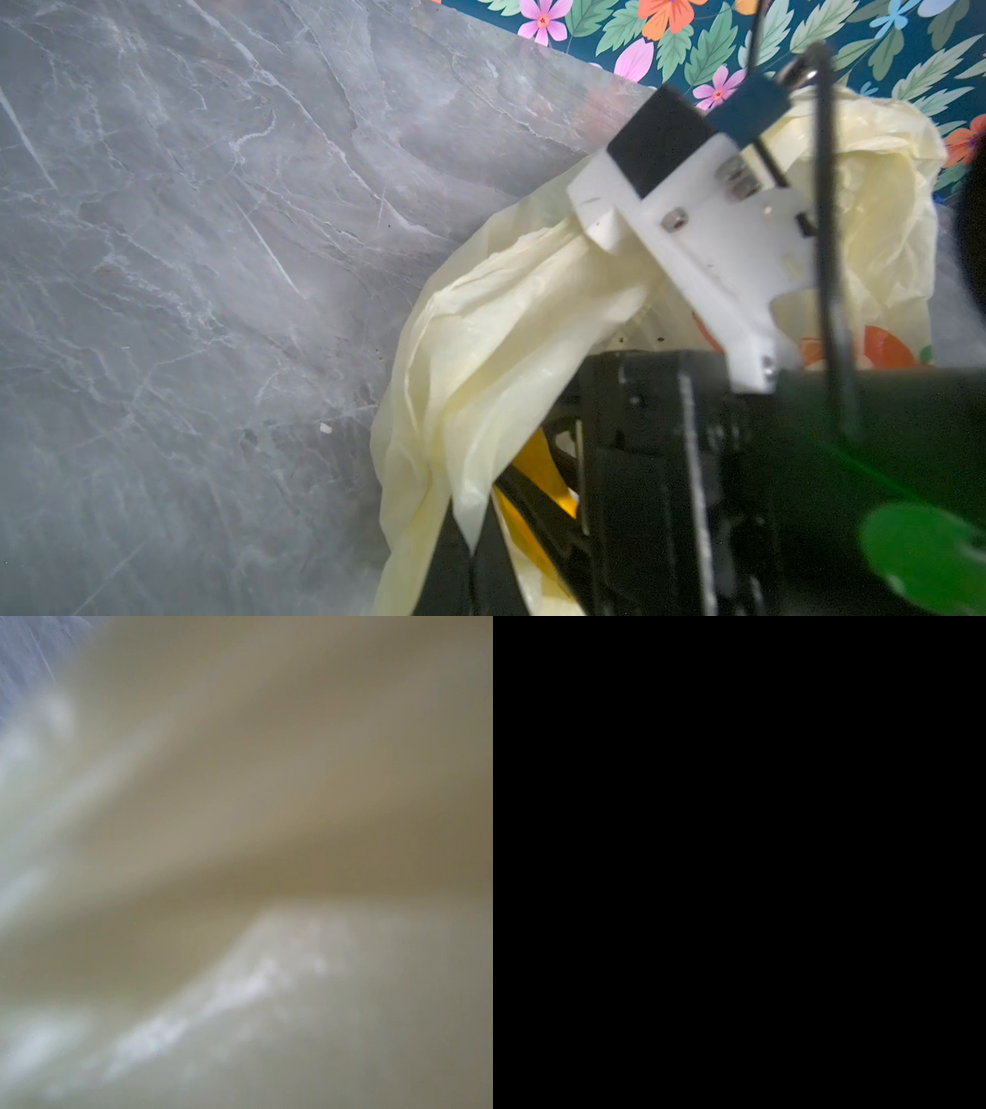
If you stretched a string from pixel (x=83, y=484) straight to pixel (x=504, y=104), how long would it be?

Approximately 34.2 centimeters.

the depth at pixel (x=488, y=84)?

Approximately 31.4 centimeters.

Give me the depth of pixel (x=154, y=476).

Approximately 13.6 centimeters.

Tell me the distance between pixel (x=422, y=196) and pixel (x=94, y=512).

Approximately 20.7 centimeters.

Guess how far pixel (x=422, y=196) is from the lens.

Approximately 23.5 centimeters.

